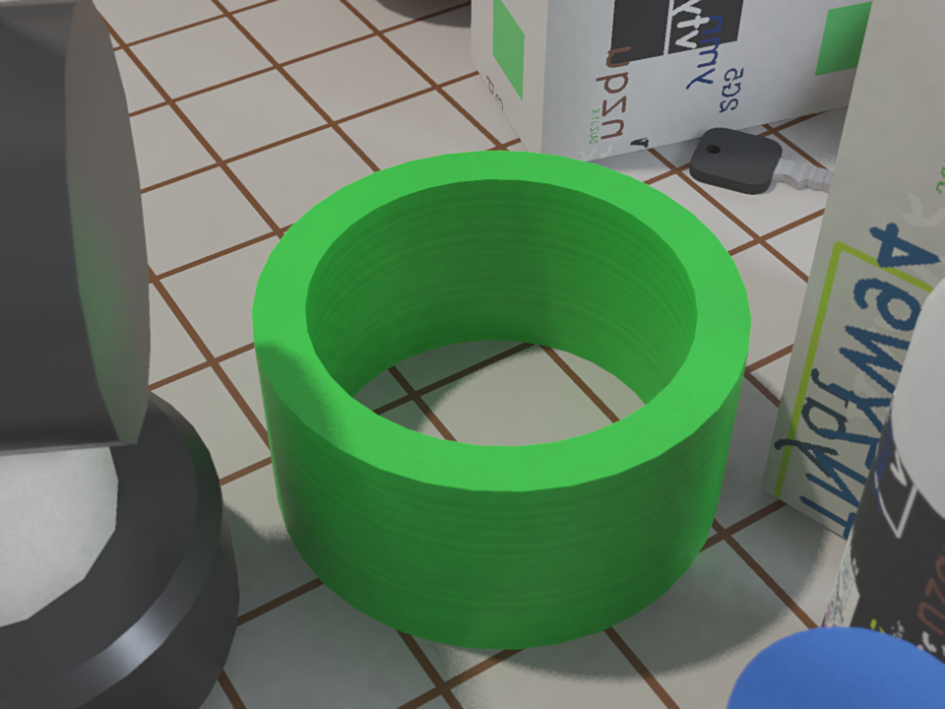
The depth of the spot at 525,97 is 37.5cm.
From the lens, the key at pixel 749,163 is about 37.5cm away.
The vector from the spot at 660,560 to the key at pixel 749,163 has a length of 14.5cm.
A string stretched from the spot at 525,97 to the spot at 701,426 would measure 15.3cm.
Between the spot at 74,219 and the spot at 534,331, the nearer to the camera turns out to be the spot at 74,219.
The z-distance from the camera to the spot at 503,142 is 38.7cm.
